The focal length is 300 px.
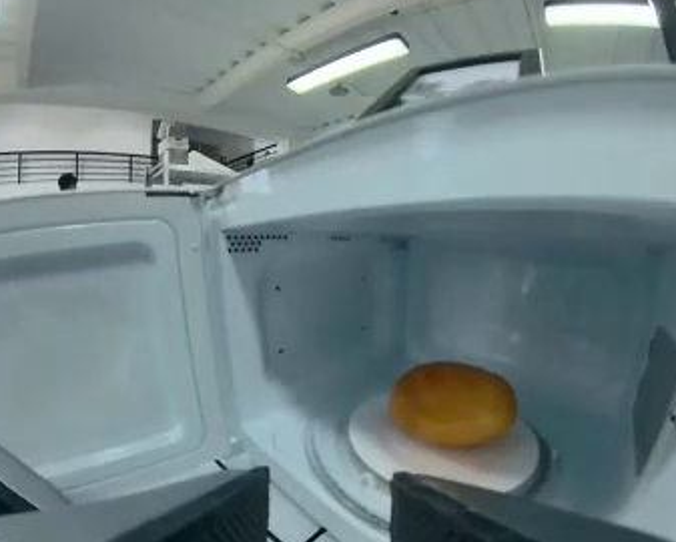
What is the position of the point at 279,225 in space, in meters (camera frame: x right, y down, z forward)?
(-0.041, -0.032, 0.212)

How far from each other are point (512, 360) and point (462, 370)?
0.508 feet

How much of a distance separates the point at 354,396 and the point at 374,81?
357.1cm

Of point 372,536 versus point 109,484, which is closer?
point 372,536

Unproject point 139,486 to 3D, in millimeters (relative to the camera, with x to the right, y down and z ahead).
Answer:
(-179, 185, 197)

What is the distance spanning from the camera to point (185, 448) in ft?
0.732

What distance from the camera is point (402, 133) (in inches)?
4.33

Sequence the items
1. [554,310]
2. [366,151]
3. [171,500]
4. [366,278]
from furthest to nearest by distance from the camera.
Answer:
[366,278] > [554,310] > [366,151] > [171,500]

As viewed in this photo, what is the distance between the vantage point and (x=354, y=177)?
130 mm

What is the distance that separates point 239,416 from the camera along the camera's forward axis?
0.819ft

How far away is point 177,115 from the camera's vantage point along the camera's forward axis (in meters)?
3.088

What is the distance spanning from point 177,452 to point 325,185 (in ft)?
0.826

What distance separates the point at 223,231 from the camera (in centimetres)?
23.0

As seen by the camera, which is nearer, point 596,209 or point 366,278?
point 596,209

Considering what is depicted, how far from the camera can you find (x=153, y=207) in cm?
20.1

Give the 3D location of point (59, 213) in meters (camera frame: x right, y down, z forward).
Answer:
(-0.182, -0.045, 0.159)

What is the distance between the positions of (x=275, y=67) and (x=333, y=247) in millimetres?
2965

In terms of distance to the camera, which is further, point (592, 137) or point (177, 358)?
point (177, 358)

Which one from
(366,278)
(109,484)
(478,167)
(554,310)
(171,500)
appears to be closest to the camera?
(171,500)

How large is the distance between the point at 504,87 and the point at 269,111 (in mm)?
4069

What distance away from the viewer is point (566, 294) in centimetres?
27.4

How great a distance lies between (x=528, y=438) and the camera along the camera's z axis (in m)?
0.194
